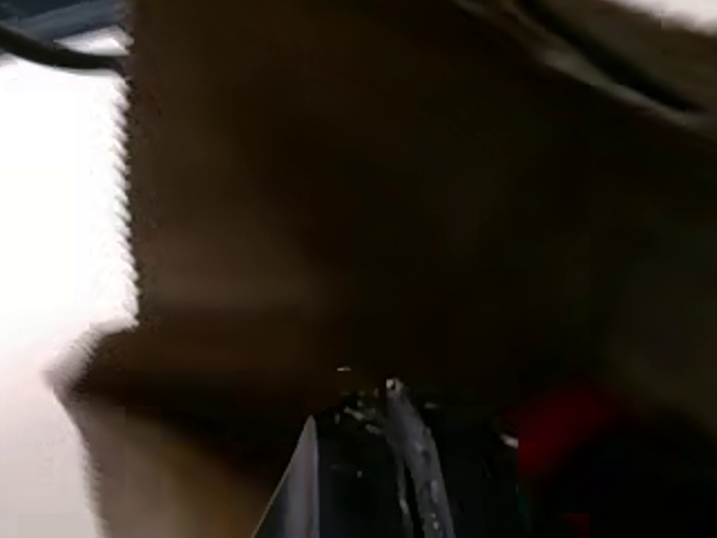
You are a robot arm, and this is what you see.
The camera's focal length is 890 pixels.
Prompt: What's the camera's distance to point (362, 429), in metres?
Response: Roughly 0.082m from the viewpoint.

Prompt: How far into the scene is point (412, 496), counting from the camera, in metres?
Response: I'd estimate 0.071m.

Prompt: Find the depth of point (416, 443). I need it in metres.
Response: The camera is 0.077m from point (416, 443).

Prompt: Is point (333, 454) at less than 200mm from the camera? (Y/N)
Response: Y

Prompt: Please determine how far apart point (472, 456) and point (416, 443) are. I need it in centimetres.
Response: Looks like 0.5cm.

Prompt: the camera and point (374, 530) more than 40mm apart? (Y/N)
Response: Y

